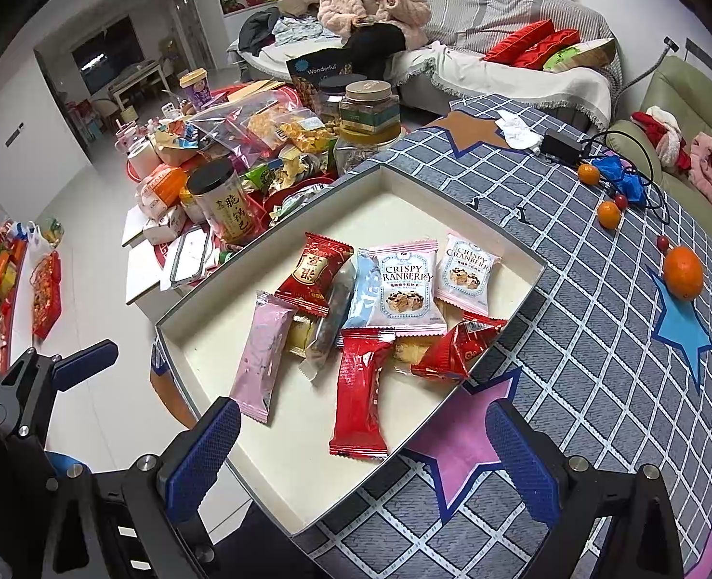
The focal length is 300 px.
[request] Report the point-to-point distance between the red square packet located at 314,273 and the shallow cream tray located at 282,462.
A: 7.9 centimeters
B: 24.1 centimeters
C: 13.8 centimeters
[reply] C
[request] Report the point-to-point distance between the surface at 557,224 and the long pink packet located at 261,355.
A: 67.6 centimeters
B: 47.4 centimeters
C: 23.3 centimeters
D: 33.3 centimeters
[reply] D
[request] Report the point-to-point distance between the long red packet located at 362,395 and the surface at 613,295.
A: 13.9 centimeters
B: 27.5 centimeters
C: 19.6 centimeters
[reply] B
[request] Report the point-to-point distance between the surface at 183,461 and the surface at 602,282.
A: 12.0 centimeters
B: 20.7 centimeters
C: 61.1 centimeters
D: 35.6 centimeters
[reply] D
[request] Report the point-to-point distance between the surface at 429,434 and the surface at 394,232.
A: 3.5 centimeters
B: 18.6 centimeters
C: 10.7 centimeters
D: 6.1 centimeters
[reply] B
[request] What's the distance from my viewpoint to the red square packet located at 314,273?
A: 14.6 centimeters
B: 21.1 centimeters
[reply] B
